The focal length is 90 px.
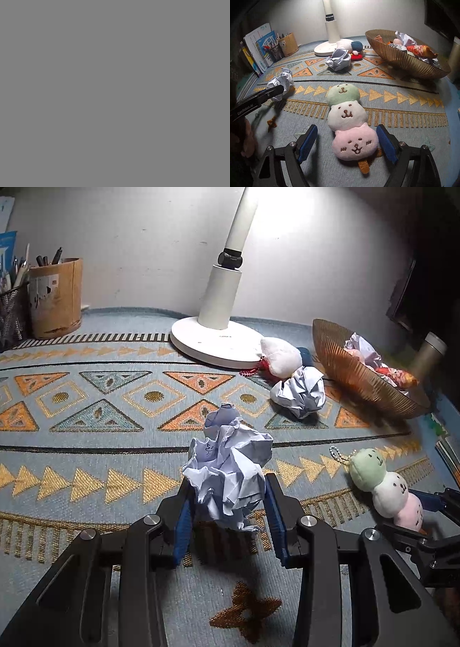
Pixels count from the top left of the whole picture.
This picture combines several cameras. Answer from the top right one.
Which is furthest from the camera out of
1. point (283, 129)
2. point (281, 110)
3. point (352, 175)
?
point (281, 110)

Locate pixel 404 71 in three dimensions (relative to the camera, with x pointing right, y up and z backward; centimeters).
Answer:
(15.3, 7.8, -18.5)

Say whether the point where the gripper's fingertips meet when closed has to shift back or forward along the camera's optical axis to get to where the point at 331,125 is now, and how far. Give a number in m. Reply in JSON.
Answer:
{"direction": "back", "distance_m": 0.024}

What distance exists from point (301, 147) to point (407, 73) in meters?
0.255

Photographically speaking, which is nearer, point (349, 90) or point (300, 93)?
point (349, 90)

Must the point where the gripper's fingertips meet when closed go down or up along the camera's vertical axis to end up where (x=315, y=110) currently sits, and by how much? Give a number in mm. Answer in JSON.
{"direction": "up", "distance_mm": 21}

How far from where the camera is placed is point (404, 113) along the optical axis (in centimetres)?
12.5

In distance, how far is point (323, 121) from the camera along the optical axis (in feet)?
0.445

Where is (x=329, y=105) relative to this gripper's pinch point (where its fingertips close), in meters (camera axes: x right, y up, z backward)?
(-0.026, 0.031, -0.001)

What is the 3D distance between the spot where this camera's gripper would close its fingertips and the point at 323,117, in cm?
4.2

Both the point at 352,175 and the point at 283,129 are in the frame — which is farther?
the point at 283,129

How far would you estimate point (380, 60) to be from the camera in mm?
222

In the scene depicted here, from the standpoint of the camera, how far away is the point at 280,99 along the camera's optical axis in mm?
159

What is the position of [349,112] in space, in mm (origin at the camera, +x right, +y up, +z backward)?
(3, -13, -104)

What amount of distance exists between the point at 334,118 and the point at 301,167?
0.095 metres

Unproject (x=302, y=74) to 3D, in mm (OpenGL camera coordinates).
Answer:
(-125, 79, -224)

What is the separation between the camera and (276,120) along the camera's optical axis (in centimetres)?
14.5

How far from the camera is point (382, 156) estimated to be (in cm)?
9.5

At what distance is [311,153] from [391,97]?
162mm

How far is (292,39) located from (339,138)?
507mm

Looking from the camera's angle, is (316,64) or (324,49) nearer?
(316,64)

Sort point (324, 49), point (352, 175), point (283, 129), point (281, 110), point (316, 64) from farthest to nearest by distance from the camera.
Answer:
point (324, 49)
point (316, 64)
point (281, 110)
point (283, 129)
point (352, 175)

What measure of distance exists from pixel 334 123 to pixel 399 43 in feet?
0.854

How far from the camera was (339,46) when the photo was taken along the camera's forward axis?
8.47 inches

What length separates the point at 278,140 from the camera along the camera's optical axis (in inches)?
4.73

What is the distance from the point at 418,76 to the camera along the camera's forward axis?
0.460 feet

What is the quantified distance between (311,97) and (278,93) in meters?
0.070
